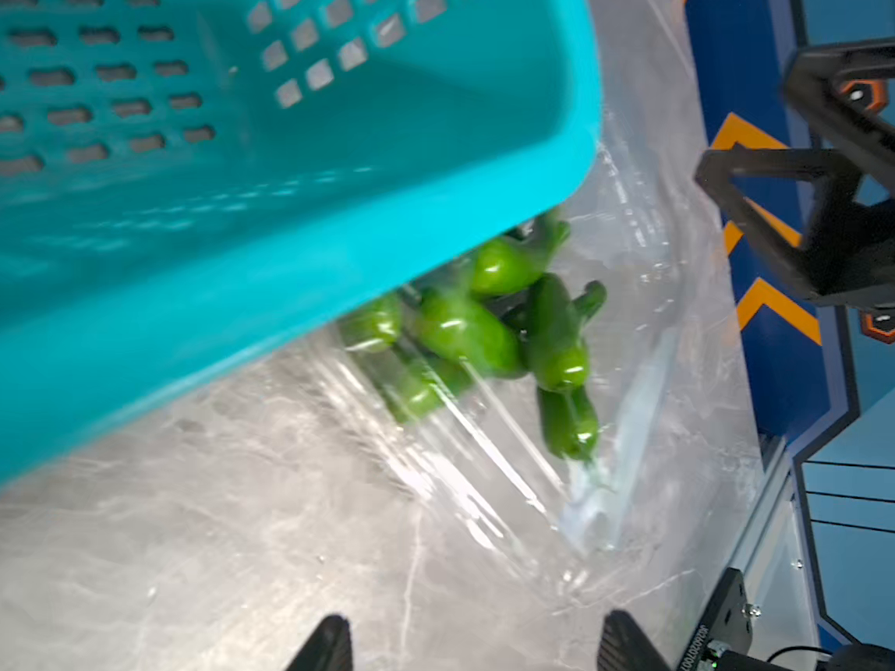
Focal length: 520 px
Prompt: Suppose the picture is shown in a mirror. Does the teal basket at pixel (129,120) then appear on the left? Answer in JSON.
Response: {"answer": "no"}

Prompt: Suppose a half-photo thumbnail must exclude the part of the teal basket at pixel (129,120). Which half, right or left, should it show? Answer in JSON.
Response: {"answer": "right"}

